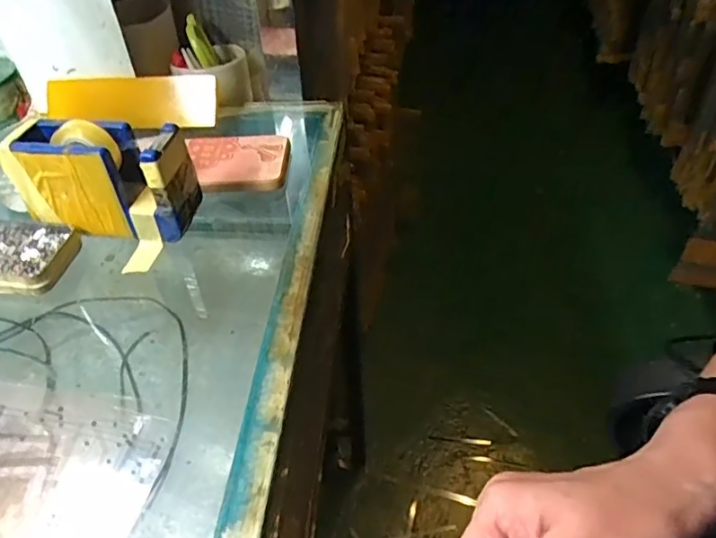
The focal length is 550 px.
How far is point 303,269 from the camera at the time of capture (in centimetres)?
39.9

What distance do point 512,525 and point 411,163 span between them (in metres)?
1.57

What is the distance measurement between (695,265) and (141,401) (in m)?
1.04

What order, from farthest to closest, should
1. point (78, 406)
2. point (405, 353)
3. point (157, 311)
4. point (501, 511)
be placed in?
point (405, 353) > point (157, 311) > point (78, 406) > point (501, 511)

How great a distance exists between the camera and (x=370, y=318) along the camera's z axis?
4.889 feet

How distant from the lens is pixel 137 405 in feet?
1.68

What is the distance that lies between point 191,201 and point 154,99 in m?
0.21

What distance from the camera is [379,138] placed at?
1.18 metres

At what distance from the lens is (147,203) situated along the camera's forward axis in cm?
39.8

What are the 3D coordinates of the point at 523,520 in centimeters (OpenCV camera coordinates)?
(6.8, 10.5, 23.4)

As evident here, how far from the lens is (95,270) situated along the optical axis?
65.9cm

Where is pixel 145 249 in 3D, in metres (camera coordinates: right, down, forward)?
(-0.168, -0.015, 0.418)

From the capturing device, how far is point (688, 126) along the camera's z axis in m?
1.46

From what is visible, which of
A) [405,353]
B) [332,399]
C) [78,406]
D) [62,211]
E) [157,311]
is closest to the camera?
[62,211]

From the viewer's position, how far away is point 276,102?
0.58 meters

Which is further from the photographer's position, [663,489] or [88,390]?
[88,390]

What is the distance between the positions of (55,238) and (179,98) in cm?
21.6

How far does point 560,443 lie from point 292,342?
0.97m

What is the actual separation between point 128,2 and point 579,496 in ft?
2.16

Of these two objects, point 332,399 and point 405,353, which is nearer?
point 332,399

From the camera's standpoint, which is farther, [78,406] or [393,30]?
[393,30]

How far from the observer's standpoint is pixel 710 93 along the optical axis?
4.447ft

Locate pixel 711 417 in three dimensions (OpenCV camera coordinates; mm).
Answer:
(167, 71, 275)
